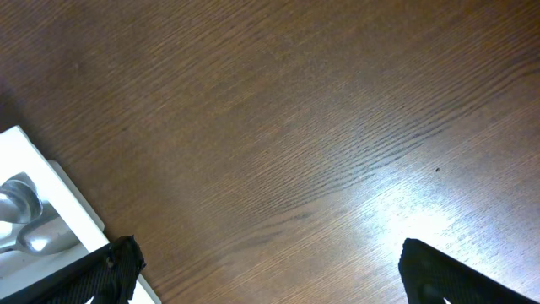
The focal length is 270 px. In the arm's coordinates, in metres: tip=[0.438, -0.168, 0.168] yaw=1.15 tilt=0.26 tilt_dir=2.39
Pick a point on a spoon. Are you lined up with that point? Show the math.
Spoon: pixel (45, 237)
Going straight down, the gripper lands at: (252, 155)
Offset right in the picture: about -0.190 m
Offset up in the picture: about -0.072 m
Picture right, in the arm's axes = (cos(yaw), sin(yaw)) = (cos(1.15), sin(1.15)) = (0.408, 0.913)
Picture up, in the arm's axes = (-sin(yaw), cos(yaw)) = (-0.913, 0.408)
Move = offset right * picture right + offset up * picture up = -0.190 * (0.408, 0.913) + (-0.072) * (-0.913, 0.408) = (-0.012, -0.203) m
Target = tip + move = (0.438, -0.168) + (-0.012, -0.203) = (0.426, -0.371) m
Distance to move = sqrt((-0.012)^2 + (-0.203)^2) = 0.203 m
Lined up (within 0.02 m)? 0.203 >= 0.02, so no
